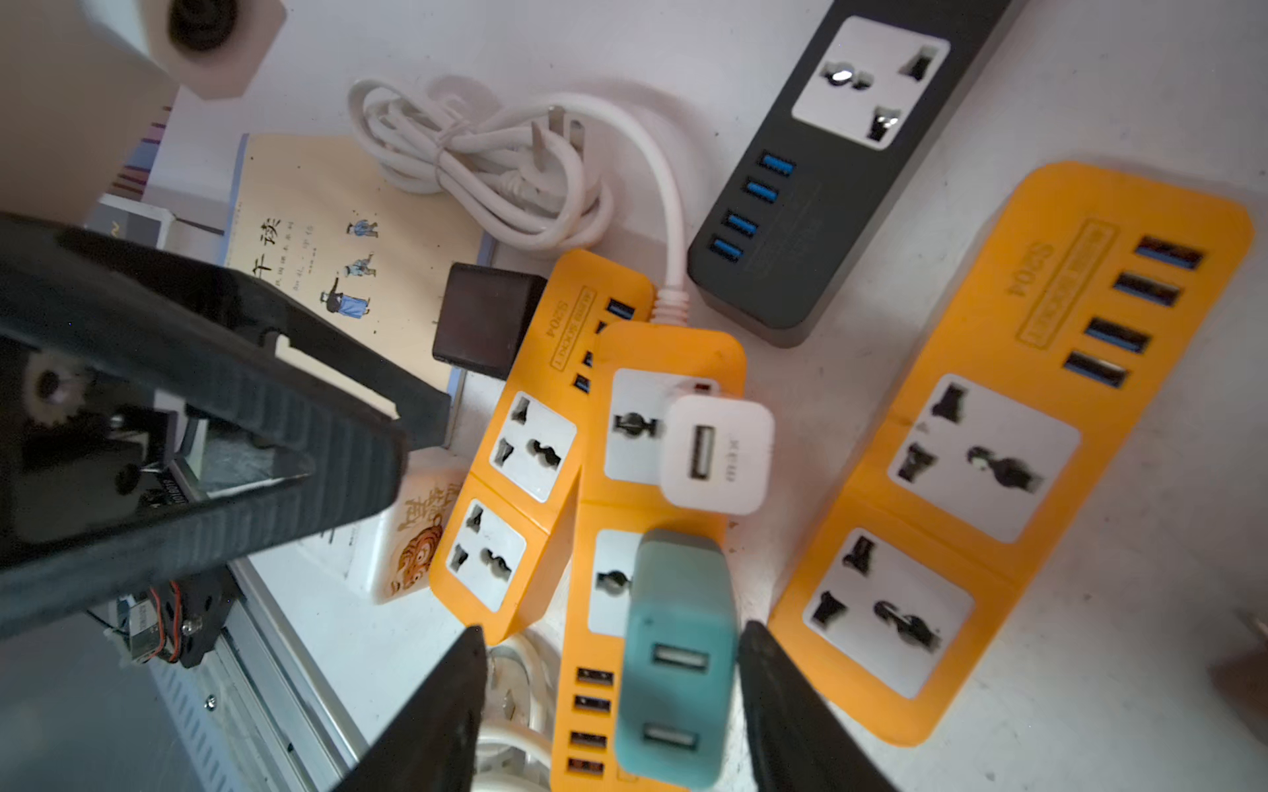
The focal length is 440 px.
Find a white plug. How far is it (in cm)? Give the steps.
Location: (720, 433)
Endpoints: (661, 446), (771, 462)
Span in pixels = sqrt((771 - 661)^2 + (462 - 446)^2) = 111 px
Real span ≈ 2.7 cm
Depth = focal length * real span / span in pixels = 440 * 2.7 / 111 = 10.7 cm
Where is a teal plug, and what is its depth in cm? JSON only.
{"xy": [680, 628], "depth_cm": 10.3}
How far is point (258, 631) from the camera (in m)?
0.30
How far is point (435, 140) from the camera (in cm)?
22.4
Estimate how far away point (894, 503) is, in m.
0.13
